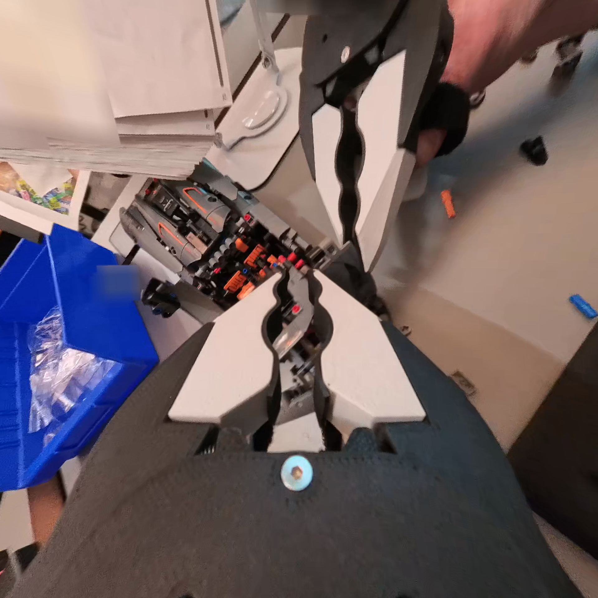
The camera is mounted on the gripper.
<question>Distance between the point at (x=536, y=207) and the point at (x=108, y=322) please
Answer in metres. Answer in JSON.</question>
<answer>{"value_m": 0.423}</answer>
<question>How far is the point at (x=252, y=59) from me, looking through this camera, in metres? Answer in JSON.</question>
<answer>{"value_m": 0.425}</answer>
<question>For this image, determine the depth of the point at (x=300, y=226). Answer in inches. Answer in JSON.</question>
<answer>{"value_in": 10.9}</answer>
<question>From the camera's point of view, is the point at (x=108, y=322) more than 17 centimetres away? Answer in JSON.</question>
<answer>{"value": true}</answer>
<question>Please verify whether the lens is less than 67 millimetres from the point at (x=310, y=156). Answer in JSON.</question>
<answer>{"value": false}</answer>
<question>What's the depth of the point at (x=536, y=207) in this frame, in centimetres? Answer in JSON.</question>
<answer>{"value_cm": 18.4}</answer>
